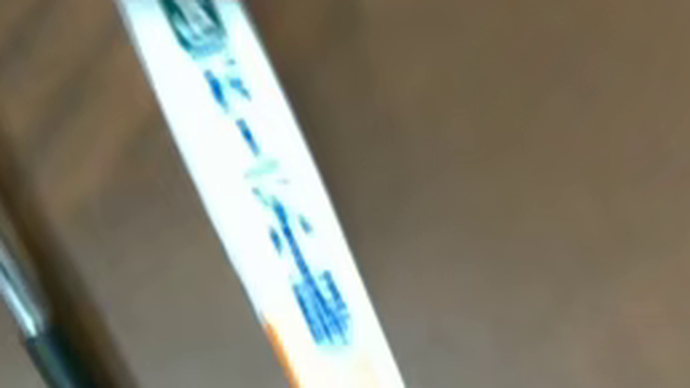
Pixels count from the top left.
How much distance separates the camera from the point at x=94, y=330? 23.8 cm
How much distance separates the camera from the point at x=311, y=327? 17.5 cm
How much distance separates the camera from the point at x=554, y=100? 25.1 cm
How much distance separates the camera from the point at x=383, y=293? 24.8 cm
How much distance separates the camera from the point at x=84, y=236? 23.6 cm
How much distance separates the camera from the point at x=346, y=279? 17.5 cm
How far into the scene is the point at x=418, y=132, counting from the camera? 24.6 cm
